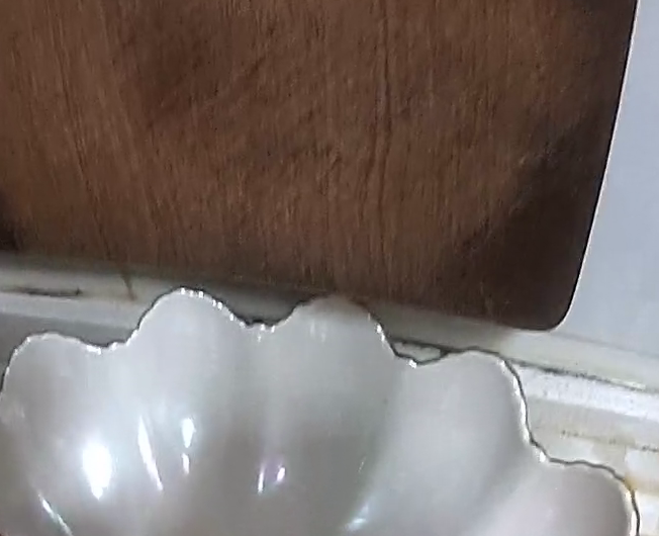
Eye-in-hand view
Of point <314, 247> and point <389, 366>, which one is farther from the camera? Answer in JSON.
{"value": "point <389, 366>"}
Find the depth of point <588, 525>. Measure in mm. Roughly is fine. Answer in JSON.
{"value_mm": 167}
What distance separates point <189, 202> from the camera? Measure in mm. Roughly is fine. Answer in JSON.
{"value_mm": 197}
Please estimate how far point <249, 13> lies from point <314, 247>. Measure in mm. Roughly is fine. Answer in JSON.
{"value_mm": 75}
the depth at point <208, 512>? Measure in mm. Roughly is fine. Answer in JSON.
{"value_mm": 228}
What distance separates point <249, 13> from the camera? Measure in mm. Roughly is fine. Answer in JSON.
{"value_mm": 154}
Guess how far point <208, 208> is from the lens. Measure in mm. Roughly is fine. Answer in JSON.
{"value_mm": 197}
